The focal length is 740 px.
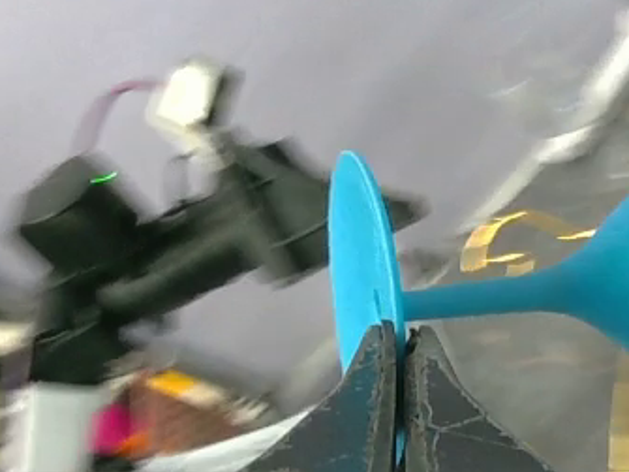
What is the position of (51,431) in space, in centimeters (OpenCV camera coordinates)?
(-19.2, 14.4, 56.2)

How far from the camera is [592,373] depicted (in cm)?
63.8

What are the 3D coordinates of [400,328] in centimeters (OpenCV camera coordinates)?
(1.6, 1.7, 13.3)

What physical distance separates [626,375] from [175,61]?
0.534 metres

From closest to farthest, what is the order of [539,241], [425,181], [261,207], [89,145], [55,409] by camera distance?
[261,207], [55,409], [539,241], [89,145], [425,181]

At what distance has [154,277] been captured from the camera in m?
0.491

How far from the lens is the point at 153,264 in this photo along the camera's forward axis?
0.493 meters

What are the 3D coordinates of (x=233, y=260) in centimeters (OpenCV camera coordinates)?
(-5.1, 1.6, 48.2)

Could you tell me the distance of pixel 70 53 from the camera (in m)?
0.759

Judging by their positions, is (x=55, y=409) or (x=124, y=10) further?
(x=124, y=10)

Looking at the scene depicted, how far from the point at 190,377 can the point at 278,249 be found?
0.634m

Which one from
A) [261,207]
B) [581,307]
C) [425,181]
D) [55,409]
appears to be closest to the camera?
[581,307]

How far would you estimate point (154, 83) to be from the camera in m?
0.785

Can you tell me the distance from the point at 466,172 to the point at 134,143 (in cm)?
38.9

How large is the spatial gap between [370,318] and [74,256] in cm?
33.9

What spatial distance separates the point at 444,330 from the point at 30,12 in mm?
530

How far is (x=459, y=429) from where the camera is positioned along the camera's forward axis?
88mm

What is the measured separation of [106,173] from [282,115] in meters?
0.390

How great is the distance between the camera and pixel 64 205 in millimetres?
446

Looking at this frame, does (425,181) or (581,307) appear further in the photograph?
(425,181)

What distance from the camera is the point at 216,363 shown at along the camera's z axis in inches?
40.63

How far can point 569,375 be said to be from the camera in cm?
65.8

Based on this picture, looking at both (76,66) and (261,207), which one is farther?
(76,66)
